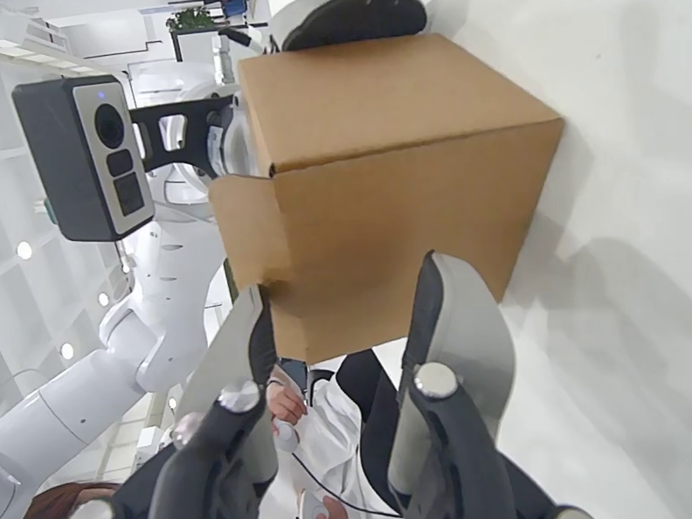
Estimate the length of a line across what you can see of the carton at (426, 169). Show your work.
True size ≈ 9.7 cm
Endpoints: (219, 227), (560, 133)
Size in pixels = √((560 - 219)² + (227 - 133)²) = 354 px
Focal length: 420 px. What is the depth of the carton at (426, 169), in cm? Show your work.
Depth = focal length · true size / size in pixels = 420 · 9.7 / 354 = 11.5 cm
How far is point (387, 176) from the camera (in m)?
0.107
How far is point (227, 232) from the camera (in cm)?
11.8
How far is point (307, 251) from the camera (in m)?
0.117
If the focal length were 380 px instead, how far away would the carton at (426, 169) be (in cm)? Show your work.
Depth = focal length · true size / size in pixels = 380 · 9.7 / 354 = 10.4 cm
